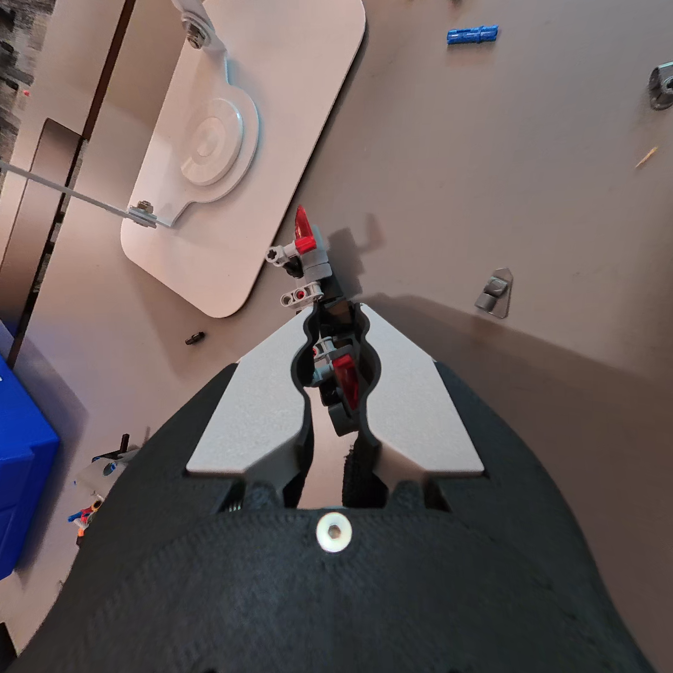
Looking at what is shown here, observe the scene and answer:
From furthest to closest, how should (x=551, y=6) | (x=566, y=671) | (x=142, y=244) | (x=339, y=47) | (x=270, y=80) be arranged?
(x=142, y=244)
(x=270, y=80)
(x=339, y=47)
(x=551, y=6)
(x=566, y=671)

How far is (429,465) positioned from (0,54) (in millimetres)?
4209

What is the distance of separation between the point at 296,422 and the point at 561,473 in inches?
5.00

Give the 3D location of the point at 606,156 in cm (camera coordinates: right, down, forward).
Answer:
(11.8, -7.9, 12.3)

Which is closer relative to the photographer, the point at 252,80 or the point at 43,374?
the point at 252,80

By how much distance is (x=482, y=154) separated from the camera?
0.471ft

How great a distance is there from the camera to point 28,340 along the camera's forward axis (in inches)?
13.08

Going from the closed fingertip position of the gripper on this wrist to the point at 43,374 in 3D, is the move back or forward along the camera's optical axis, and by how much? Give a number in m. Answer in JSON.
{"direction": "forward", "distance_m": 0.162}

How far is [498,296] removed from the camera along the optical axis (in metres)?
0.133

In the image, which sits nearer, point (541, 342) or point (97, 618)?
point (97, 618)

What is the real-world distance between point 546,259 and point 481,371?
0.195 feet

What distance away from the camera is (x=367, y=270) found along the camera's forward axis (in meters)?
0.166

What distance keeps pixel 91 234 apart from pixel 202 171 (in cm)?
17.2

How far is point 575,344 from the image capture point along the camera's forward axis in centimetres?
12.5

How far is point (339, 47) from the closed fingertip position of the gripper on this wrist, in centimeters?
16.6

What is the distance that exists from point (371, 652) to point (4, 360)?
1.724ft

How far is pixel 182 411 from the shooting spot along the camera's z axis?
77mm

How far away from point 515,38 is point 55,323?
45.1 cm

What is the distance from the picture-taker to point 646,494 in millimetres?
114

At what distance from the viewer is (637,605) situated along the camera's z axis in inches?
4.45

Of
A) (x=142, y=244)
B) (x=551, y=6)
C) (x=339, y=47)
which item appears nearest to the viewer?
(x=551, y=6)

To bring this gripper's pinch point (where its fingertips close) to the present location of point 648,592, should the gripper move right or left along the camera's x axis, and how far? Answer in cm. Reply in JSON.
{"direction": "right", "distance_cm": 12.4}

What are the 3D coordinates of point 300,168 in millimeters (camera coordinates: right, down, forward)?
(-23, -109, 183)

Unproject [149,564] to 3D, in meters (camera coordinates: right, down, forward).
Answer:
(-0.030, 0.037, 0.045)

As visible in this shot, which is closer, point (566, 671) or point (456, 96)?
point (566, 671)

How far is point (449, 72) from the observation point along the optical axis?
5.96 inches

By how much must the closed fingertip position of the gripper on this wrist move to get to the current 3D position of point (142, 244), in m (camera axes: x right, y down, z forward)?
(-0.170, -0.065, 0.095)
